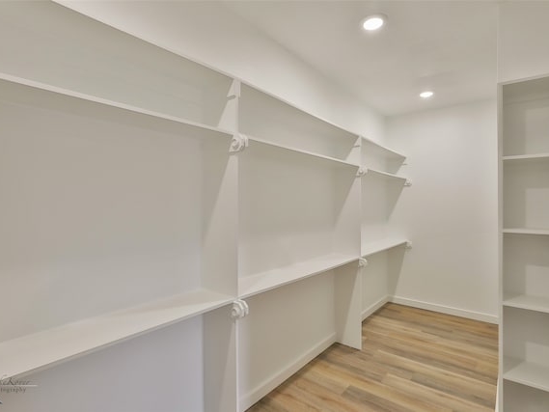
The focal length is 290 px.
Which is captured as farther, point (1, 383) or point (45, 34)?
point (45, 34)

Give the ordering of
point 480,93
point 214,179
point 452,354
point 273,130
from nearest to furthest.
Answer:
point 214,179 → point 273,130 → point 452,354 → point 480,93

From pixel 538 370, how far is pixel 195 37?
2745mm

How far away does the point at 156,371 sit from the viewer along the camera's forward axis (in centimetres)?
147

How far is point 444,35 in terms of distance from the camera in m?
2.18

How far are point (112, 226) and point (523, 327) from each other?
237cm

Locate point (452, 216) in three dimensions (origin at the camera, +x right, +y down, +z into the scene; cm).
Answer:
(221, 13, 367)

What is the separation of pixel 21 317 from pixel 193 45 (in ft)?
5.02

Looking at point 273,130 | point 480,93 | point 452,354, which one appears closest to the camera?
point 273,130

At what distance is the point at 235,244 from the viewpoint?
58.9 inches

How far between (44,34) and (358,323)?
2.96 meters

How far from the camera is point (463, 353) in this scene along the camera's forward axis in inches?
107

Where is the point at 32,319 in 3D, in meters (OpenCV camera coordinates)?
(-0.92, 0.43, 1.06)

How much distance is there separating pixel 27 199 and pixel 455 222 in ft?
13.5

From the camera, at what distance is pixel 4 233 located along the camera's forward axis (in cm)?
101

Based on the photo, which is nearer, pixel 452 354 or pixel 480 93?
pixel 452 354

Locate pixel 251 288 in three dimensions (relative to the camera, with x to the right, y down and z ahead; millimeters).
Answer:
(-138, 480, 1683)

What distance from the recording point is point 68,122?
1157 millimetres

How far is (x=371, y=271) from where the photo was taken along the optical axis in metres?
3.68

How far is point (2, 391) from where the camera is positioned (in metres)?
1.01

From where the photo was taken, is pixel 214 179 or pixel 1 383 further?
pixel 214 179

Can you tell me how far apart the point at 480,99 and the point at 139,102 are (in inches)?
150

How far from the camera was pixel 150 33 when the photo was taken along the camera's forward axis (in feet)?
4.71
